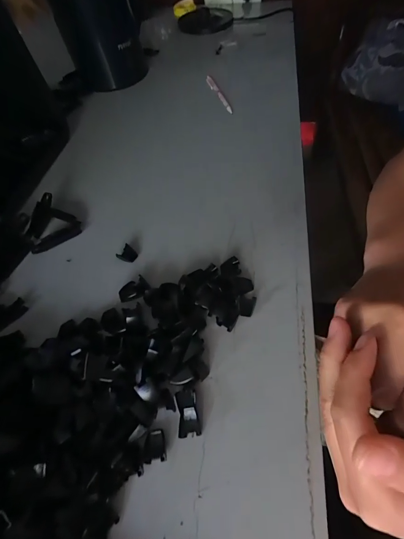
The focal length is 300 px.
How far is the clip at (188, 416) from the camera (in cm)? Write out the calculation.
Edges: (183, 389), (186, 437)
Actual size across the line of sight: about 4.2 cm
Size in pixels = sqrt((186 - 183)^2 + (437 - 389)^2) = 48 px
Distance = focal length * actual size / size in pixels = 300 * 4.2 / 48 = 26.2 cm
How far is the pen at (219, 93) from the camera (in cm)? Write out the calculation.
Edges: (206, 76), (232, 112)
Actual size across the line of sight: about 8.6 cm
Size in pixels = sqrt((232 - 206)^2 + (112 - 76)^2) = 44 px
Distance = focal length * actual size / size in pixels = 300 * 8.6 / 44 = 58.6 cm
